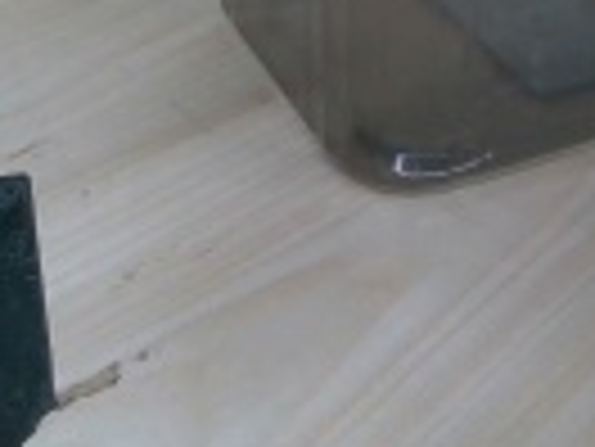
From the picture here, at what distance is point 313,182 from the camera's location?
27.5 centimetres

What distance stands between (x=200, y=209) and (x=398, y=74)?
65 mm

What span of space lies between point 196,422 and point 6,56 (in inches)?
6.07

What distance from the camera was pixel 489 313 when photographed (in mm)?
240

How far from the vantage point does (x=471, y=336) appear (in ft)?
0.772

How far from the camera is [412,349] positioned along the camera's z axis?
23.2 cm

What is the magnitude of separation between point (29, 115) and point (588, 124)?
0.537ft

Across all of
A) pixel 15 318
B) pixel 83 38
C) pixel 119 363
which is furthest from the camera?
pixel 83 38

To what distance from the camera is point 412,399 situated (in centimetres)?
22.2

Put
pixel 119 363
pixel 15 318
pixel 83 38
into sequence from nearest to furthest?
pixel 15 318 < pixel 119 363 < pixel 83 38

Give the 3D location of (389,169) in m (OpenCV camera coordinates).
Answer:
(0.026, -0.015, 0.264)

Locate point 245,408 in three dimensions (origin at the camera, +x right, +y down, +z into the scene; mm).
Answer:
(-11, 40, 221)

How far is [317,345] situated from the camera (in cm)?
23.3

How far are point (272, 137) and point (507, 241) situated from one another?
7.6cm

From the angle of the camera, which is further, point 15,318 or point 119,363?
point 119,363

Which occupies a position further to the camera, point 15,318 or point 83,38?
point 83,38

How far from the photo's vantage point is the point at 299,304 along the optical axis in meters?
0.243

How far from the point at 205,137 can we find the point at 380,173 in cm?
5.5

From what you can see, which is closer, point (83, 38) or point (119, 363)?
point (119, 363)

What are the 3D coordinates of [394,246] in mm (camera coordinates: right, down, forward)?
(26, 6, 257)

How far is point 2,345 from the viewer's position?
0.080 m

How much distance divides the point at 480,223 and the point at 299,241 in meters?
0.049

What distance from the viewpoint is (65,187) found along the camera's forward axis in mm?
273
